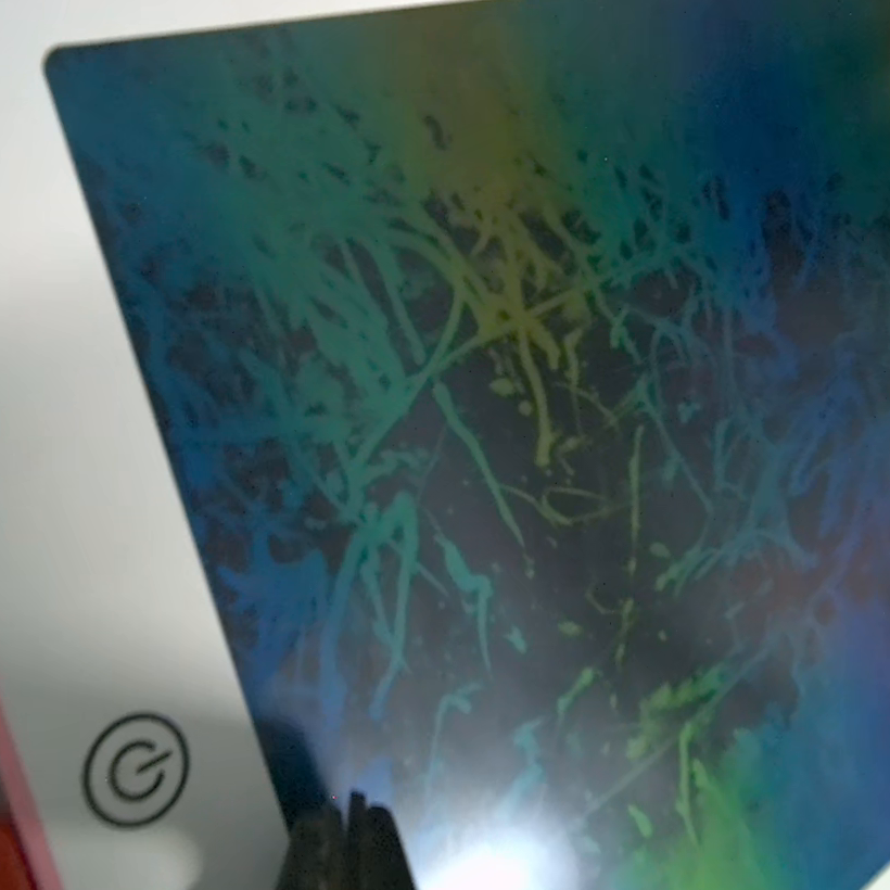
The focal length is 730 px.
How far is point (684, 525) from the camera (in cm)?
12.4
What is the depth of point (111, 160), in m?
0.091
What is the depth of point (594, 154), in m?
0.122
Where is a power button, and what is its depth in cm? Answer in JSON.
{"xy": [137, 768], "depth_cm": 8.6}
